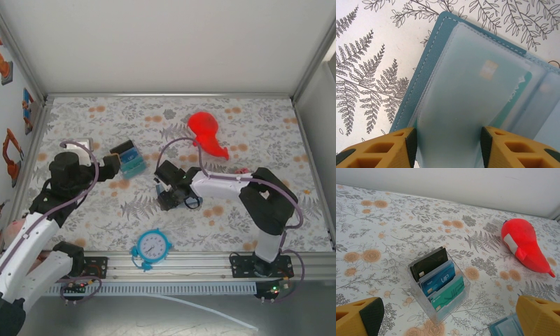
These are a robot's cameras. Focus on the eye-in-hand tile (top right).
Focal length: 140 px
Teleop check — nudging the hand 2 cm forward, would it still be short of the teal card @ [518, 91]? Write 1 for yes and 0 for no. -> 0
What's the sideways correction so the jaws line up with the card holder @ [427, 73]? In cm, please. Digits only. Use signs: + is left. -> 1.4
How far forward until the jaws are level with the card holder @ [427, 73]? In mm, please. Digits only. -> 17
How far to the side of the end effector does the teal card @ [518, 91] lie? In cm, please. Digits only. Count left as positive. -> -4.4
